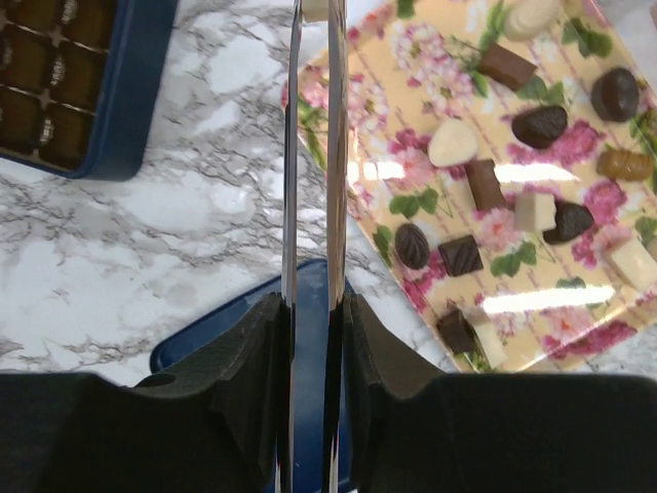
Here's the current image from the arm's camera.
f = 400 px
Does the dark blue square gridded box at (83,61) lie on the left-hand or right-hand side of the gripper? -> left
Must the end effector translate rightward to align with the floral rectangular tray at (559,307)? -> Yes
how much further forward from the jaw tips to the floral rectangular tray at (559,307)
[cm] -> 8.1
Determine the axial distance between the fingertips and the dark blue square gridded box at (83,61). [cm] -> 22.0
